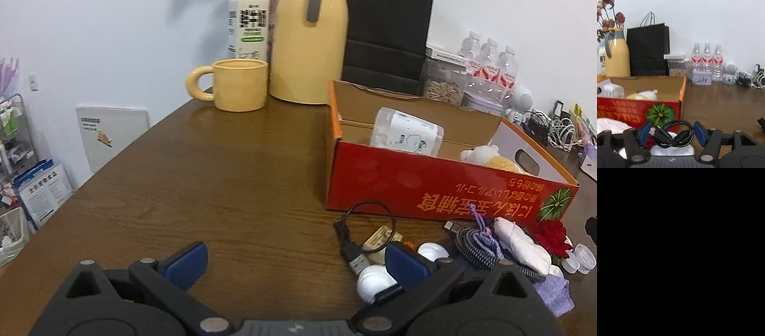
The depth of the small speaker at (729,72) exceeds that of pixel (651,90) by 20 centimetres.
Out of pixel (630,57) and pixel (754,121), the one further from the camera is pixel (630,57).
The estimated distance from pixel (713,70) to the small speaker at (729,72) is 10 centimetres.
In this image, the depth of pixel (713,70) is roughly 66 centimetres.
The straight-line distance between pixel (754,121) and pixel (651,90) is 37 centimetres.
